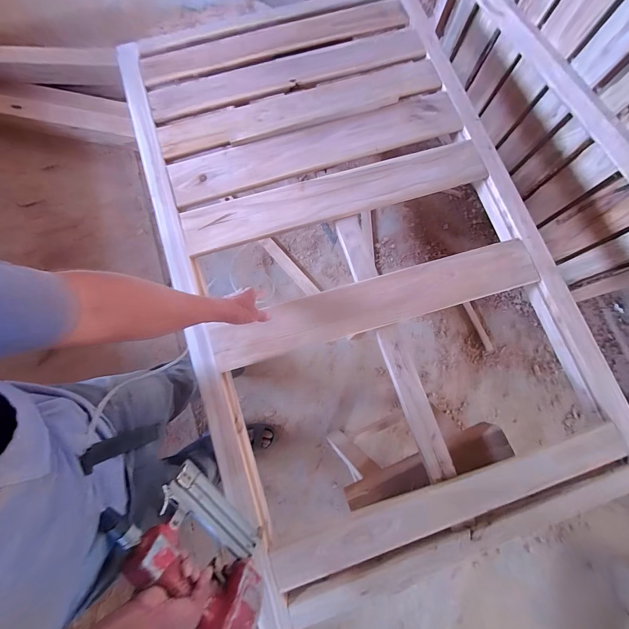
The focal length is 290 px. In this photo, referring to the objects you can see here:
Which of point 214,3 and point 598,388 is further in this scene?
point 214,3

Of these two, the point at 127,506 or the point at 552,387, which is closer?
the point at 127,506

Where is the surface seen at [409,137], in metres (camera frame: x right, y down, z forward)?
(0.287, -0.538, 0.869)

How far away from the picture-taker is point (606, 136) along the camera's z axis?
0.94 m

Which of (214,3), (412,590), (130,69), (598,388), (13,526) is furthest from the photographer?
(214,3)

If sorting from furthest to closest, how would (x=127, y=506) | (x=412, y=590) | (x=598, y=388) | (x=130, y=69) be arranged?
(x=412, y=590)
(x=130, y=69)
(x=598, y=388)
(x=127, y=506)

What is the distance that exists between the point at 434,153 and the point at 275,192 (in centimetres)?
48.2

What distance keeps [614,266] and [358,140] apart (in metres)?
1.05

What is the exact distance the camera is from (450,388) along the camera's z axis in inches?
50.06

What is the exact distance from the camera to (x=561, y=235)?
3.914 feet

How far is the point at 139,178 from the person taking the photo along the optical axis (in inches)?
58.24

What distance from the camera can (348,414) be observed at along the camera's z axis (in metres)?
1.24

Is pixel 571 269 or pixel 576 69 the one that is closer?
pixel 576 69

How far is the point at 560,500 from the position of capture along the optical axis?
648 millimetres

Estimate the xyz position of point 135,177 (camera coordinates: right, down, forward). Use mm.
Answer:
(-932, -712, 1492)

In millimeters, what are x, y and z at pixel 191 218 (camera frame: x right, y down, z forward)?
(-341, -267, 793)

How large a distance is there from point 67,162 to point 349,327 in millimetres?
1807

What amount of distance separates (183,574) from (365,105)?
1180mm

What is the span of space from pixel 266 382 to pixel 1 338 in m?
1.06

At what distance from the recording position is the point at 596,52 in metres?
0.89

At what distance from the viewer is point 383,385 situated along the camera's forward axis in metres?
1.26

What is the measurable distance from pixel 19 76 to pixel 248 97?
1.57 metres

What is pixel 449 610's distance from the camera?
105.0 cm
